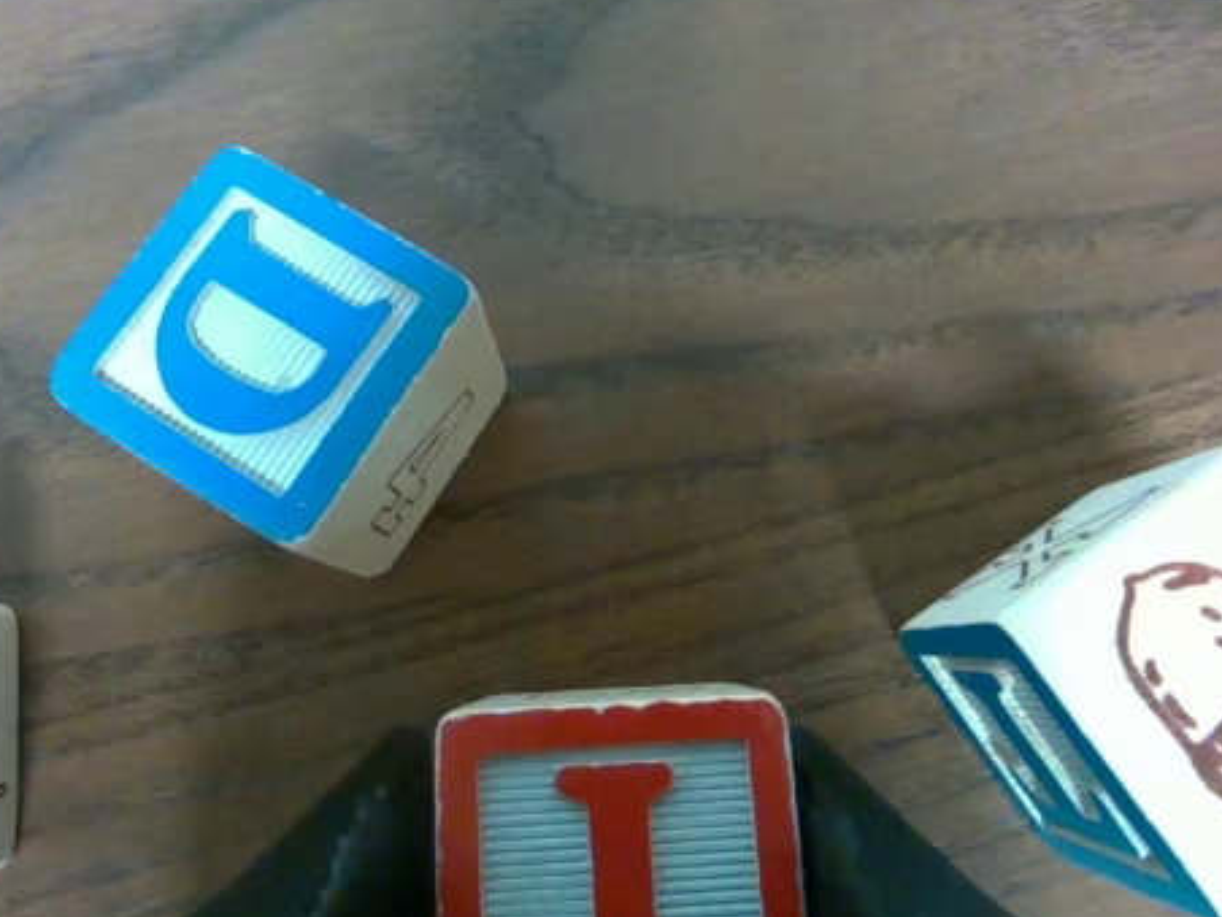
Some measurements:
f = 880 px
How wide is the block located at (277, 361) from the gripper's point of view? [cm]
3.8 cm
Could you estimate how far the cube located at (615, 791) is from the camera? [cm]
7.2 cm
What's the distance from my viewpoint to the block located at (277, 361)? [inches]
3.1 in
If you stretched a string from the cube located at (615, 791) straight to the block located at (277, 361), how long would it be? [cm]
4.7 cm
